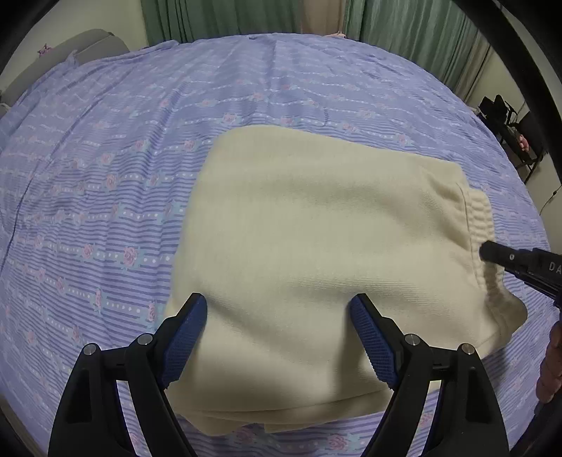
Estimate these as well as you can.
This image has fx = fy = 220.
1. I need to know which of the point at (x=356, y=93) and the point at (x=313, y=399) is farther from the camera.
point at (x=356, y=93)
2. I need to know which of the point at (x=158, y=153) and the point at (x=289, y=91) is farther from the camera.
point at (x=289, y=91)
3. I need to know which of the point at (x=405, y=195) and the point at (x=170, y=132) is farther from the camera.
point at (x=170, y=132)
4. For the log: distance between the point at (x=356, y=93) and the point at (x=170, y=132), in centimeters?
33.1
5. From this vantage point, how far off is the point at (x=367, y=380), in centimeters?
9.5
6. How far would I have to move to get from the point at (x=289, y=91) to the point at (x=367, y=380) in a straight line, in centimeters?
39.0
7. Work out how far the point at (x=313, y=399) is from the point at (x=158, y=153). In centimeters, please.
30.3
